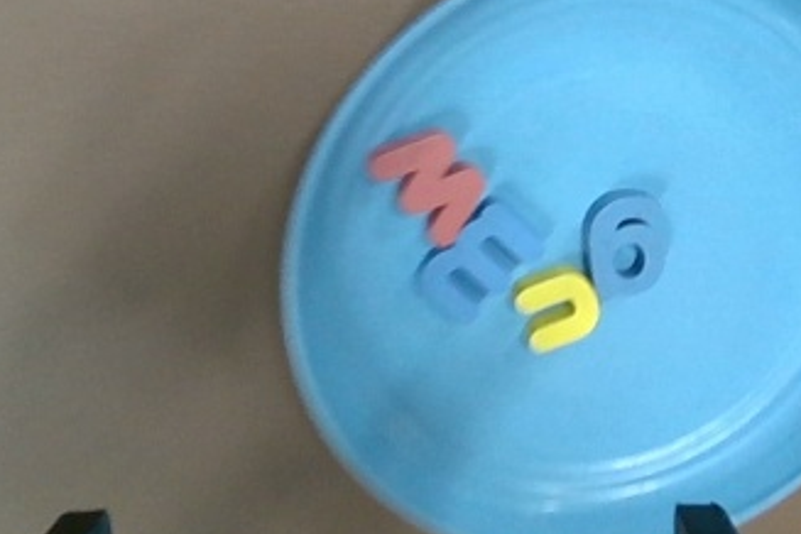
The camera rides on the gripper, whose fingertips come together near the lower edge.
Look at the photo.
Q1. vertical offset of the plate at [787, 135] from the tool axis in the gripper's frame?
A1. It's 5.7 cm up in the gripper's frame.

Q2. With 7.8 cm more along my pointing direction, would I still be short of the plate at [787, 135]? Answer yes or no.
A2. yes

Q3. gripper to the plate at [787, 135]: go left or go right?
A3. Right for the plate at [787, 135].

